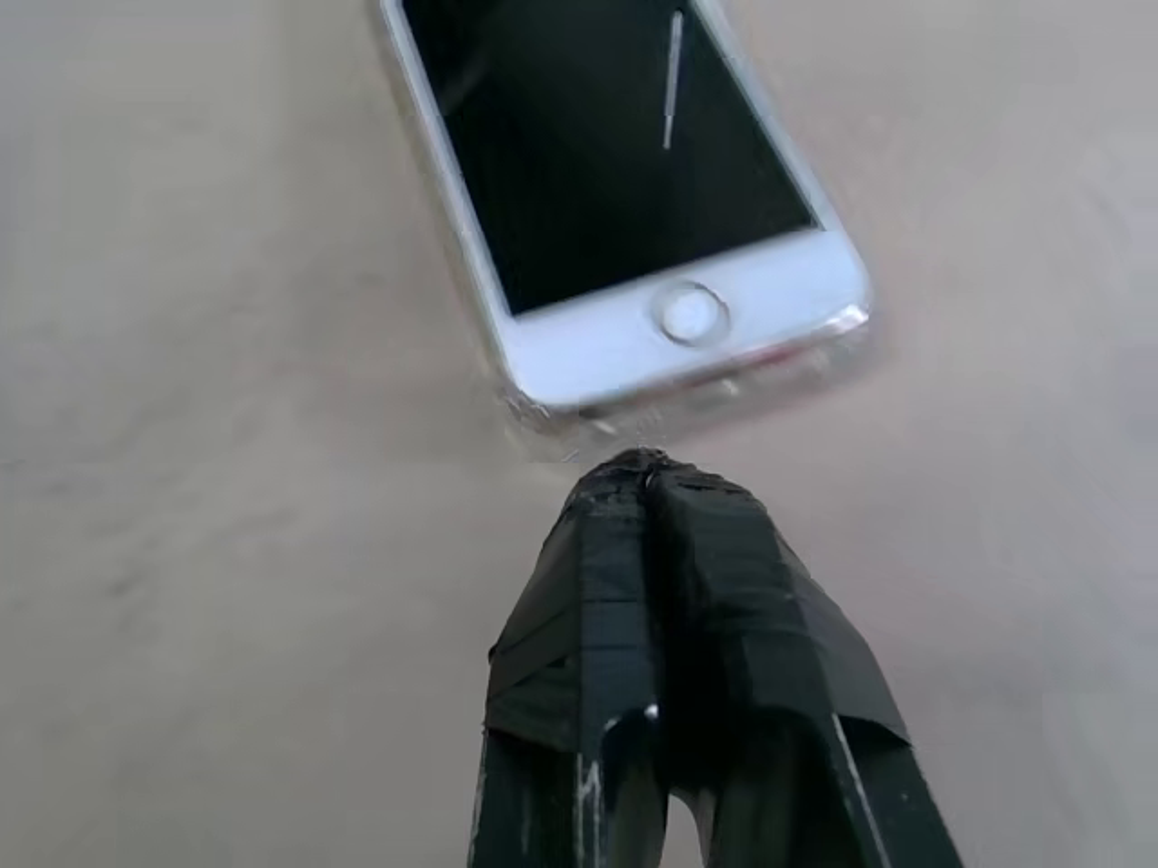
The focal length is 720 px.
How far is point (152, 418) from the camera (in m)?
0.111
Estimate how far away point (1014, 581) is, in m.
0.102
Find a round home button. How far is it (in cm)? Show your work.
Pixel: (690, 311)
Edge pixels: (654, 313), (728, 313)
Size in the image = 728 - 654 = 74 px
True size ≈ 1.1 cm
Depth = focal length * true size / size in the image = 720 * 1.1 / 74 = 10.7 cm
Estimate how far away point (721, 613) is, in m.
0.060
